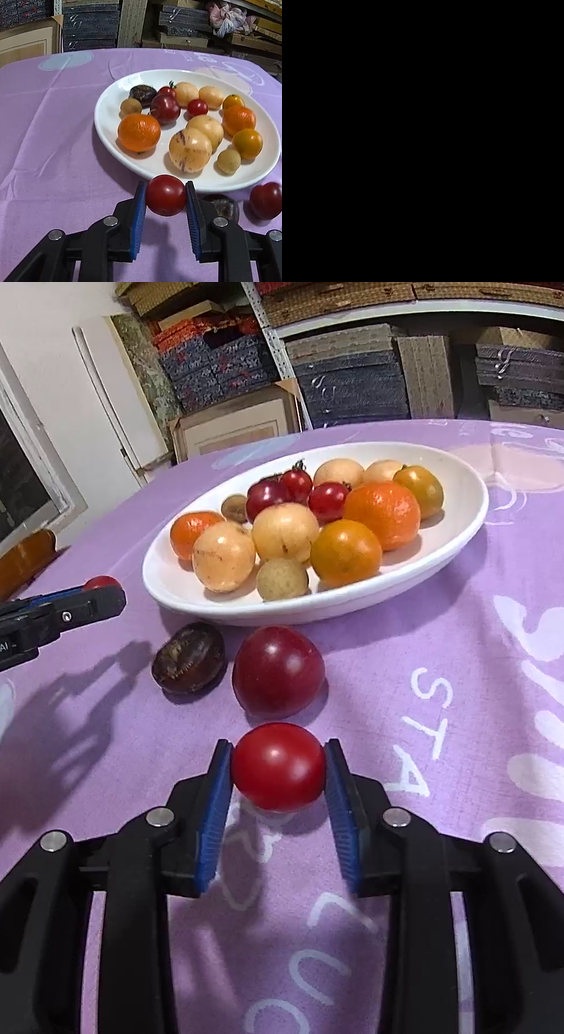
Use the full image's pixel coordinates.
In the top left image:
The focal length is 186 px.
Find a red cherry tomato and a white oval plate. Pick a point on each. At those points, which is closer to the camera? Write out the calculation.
Red cherry tomato: at (166, 195), depth ≈ 10.9 cm
White oval plate: at (111, 127), depth ≈ 22.3 cm
Compare the depths: 10.9 < 22.3
Answer: red cherry tomato
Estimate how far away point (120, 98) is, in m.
0.266
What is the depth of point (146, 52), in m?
0.516
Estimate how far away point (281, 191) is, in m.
0.157
